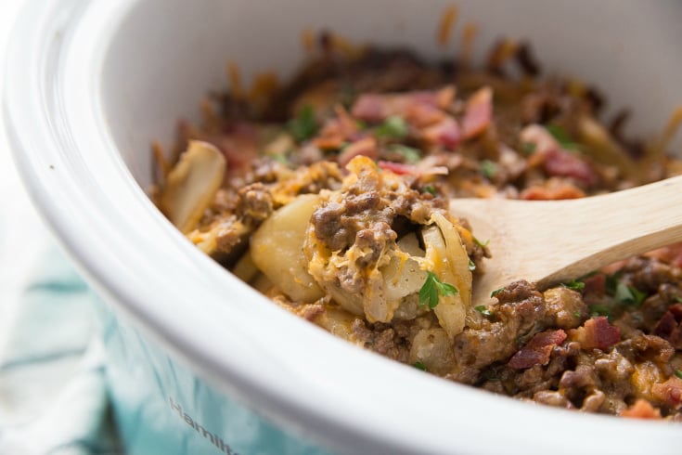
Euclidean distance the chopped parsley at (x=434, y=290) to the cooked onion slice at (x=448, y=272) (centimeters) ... 1.1
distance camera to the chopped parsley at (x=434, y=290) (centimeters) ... 38.2
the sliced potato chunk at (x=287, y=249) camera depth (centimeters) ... 41.4
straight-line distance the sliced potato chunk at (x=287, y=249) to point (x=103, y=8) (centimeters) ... 12.4
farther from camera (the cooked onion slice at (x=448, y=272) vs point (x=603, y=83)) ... point (x=603, y=83)
